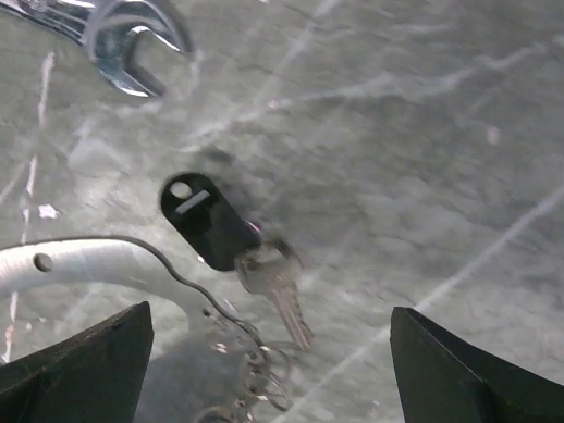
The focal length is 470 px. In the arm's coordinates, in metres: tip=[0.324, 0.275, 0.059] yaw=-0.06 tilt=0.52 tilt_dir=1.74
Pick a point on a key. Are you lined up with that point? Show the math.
Key: at (269, 268)
Going straight down, the gripper lands at: (291, 259)
Gap right in the picture ≈ -0.009 m
Gap up in the picture ≈ -0.005 m
Picture right, in the arm's axes = (cos(yaw), sin(yaw)) = (cos(-0.06), sin(-0.06)) = (0.998, -0.060)
Picture up, in the arm's axes = (-sin(yaw), cos(yaw)) = (0.060, 0.998)
Move = gap right × picture right + gap up × picture up = -0.009 × (0.998, -0.060) + (-0.005) × (0.060, 0.998) = (-0.009, -0.004) m
Goal = tip + move = (0.324, 0.275) + (-0.009, -0.004) = (0.315, 0.271) m
Length of the move = √((-0.009)² + (-0.004)²) = 0.010 m
Lined up (within 0.02 m)? 0.010 < 0.02, so yes
